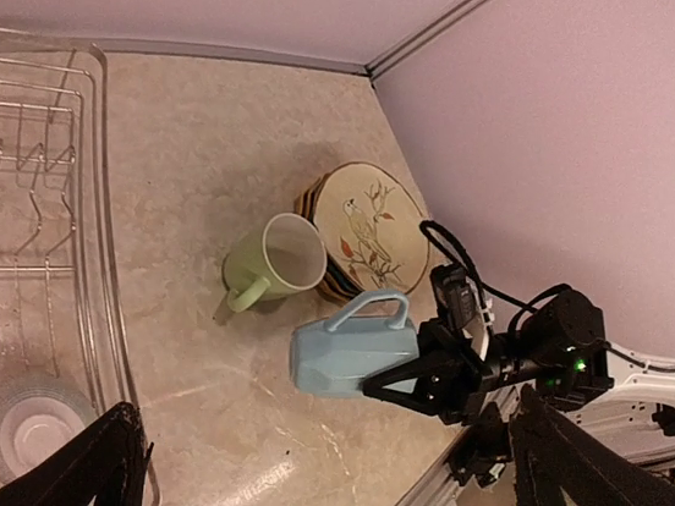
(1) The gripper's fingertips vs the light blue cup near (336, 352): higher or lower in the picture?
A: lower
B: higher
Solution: A
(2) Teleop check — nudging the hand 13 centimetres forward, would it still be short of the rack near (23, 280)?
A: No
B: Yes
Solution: B
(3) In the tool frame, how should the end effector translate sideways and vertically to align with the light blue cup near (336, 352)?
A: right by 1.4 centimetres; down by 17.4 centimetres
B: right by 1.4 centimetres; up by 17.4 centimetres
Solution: A
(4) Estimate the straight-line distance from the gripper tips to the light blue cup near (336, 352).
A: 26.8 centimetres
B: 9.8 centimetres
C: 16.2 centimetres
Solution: A
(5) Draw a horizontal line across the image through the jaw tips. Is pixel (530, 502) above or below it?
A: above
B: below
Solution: B
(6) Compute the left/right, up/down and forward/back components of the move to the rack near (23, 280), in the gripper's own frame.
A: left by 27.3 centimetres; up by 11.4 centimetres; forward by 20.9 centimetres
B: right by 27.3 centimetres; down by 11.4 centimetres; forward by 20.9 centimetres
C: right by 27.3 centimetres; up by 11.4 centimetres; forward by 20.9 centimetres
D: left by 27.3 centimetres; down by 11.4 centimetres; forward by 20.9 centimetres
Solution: D
